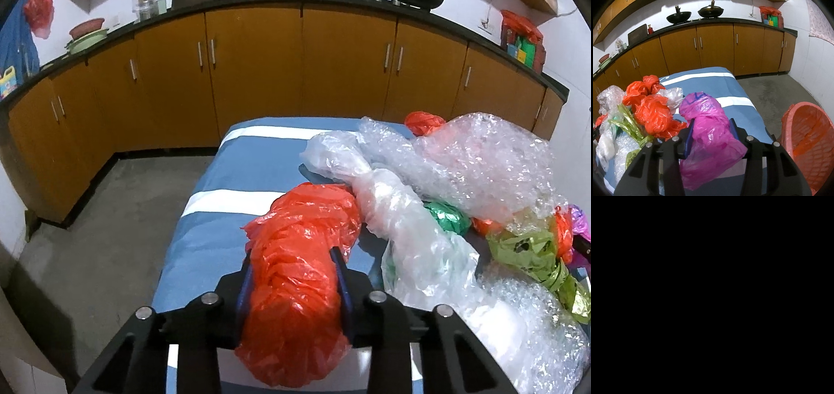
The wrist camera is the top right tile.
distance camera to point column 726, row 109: 18.2 cm
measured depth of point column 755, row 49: 91.4 cm
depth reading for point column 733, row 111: 17.6 cm
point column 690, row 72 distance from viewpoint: 32.3 cm
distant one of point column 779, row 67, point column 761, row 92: Point column 779, row 67
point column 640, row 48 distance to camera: 64.8 cm
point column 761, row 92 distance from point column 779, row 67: 66.0 cm
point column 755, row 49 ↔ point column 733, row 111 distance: 107.1 cm
